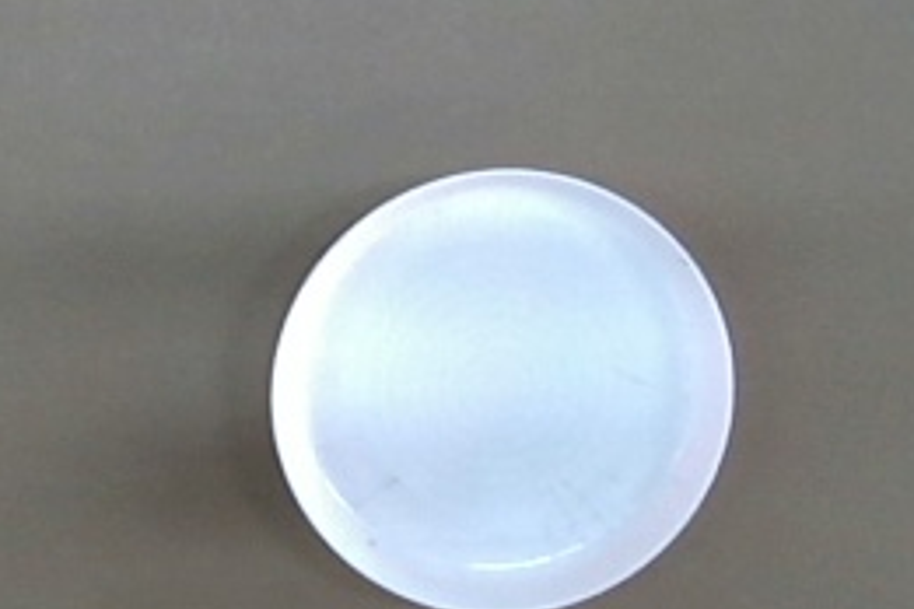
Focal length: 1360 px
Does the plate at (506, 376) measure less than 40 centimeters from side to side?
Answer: Yes
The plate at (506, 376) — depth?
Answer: About 55.7 centimeters from the camera.
